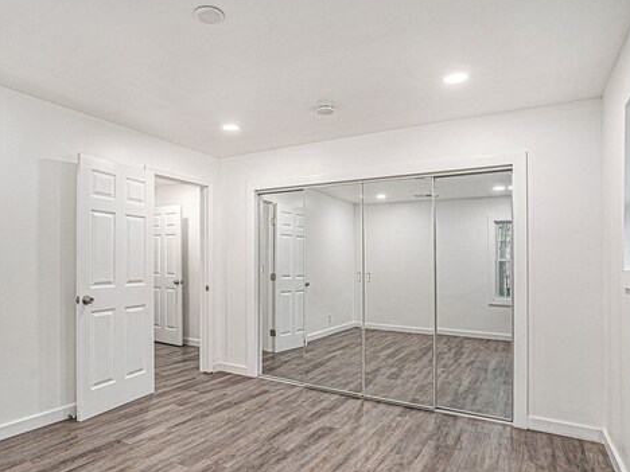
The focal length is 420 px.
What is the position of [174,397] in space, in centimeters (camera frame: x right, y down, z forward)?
(-135, 155, 391)

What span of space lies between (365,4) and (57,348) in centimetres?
327

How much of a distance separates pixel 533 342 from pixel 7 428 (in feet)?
13.2

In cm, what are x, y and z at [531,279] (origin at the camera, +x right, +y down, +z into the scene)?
(169, 34, 352)

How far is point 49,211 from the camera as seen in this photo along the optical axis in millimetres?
3208

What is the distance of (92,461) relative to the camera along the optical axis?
8.51 ft

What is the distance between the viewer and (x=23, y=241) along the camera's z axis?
119 inches

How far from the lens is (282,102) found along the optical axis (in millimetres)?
3397

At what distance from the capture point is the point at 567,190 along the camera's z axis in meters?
3.45

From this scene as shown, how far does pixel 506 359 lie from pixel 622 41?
2379 millimetres

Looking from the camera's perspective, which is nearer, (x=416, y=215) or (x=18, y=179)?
(x=18, y=179)

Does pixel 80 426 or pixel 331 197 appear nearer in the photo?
pixel 80 426

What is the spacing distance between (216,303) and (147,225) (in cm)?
135

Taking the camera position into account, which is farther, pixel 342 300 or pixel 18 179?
pixel 342 300

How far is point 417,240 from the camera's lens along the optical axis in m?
4.01

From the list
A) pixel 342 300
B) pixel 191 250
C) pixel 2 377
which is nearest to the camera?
pixel 2 377

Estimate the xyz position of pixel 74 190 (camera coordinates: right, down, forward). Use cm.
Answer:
(-202, -38, 340)

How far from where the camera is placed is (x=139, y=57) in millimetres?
2573

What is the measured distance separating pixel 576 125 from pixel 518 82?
2.31 feet

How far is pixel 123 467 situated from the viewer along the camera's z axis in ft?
8.37

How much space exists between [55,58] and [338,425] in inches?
130

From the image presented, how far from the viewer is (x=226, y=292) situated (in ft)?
16.2

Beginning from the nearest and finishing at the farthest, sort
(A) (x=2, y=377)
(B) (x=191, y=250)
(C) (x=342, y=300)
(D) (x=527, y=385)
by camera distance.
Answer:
(A) (x=2, y=377) → (D) (x=527, y=385) → (C) (x=342, y=300) → (B) (x=191, y=250)
